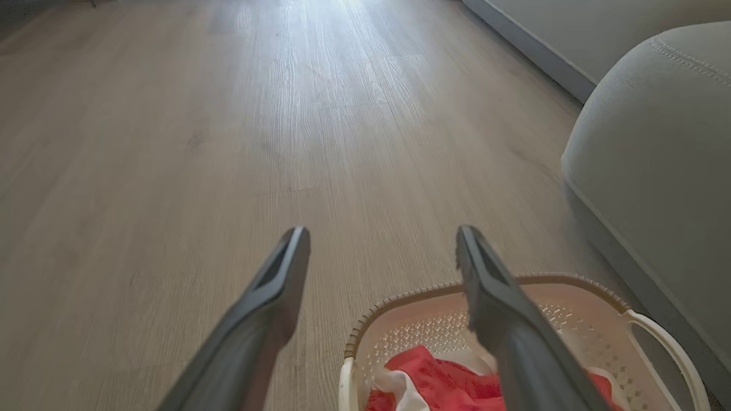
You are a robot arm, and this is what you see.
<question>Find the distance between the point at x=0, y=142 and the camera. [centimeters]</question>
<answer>around 93.0cm</answer>
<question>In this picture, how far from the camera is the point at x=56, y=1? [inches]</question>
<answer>around 73.7in</answer>
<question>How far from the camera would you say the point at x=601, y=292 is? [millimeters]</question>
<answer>around 374mm</answer>
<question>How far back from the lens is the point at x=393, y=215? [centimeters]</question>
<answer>around 68.3cm</answer>
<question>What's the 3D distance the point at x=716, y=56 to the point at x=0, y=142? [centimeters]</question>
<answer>around 141.4cm</answer>
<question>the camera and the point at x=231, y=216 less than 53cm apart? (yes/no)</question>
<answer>no</answer>
